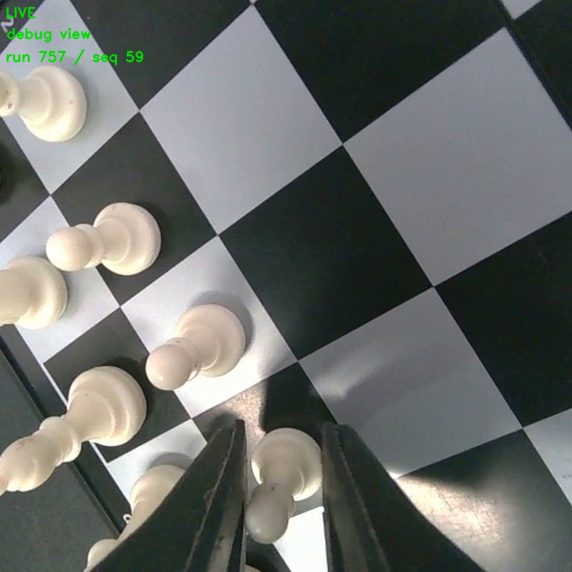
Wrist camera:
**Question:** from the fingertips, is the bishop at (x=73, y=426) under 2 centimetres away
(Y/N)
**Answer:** N

